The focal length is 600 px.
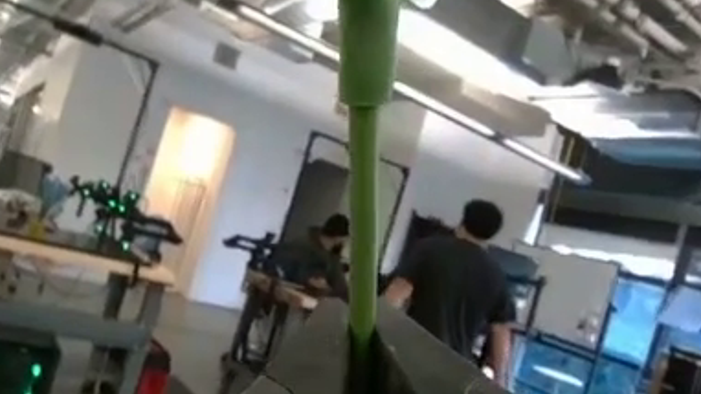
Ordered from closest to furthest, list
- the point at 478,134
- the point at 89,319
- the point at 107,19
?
the point at 89,319 < the point at 107,19 < the point at 478,134

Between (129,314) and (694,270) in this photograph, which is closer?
(129,314)

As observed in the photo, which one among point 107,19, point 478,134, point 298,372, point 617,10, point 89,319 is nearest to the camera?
point 298,372

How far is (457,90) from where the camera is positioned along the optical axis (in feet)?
15.911

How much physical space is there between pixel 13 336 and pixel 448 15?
2747 mm

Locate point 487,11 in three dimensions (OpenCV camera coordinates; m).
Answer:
(0.779, -1.062, 3.552)

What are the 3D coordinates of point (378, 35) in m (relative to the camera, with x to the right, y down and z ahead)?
(0.004, -0.024, 0.091)

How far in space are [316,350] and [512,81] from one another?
4115 millimetres

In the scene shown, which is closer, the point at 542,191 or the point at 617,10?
the point at 617,10

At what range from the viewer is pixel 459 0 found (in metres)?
3.464

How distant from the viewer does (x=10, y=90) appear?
378.3 centimetres

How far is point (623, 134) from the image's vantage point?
456.3cm

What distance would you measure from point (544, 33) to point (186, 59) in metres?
2.581

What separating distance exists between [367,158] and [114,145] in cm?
389.7

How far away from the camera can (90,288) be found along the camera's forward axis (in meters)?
2.989

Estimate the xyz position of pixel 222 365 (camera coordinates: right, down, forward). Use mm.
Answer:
(-913, 1208, 4137)

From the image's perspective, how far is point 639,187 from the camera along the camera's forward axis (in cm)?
522.3

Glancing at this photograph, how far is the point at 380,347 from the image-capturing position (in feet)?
0.280

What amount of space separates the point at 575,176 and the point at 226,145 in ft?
9.874

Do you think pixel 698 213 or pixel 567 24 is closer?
pixel 567 24

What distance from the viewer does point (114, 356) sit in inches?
114.61

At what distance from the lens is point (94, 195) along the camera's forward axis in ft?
10.122

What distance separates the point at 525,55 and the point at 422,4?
2.552 feet
